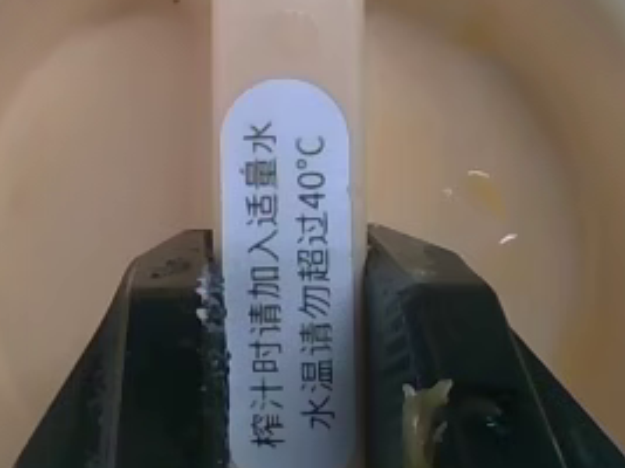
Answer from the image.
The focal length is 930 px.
far object the point at (64, 438) vs the lid at (268, 43): lid at (268, 43)
far object the point at (296, 146) vs the point at (502, 422): point at (296, 146)
far object the point at (169, 448) vs the point at (602, 40): point at (602, 40)
far object the point at (363, 211) vs the point at (43, 200): point at (43, 200)
distance between the point at (169, 448) and the point at (296, 146) (centimeters): 4
line length the point at (502, 422) to the lid at (268, 43) (centimeters): 5
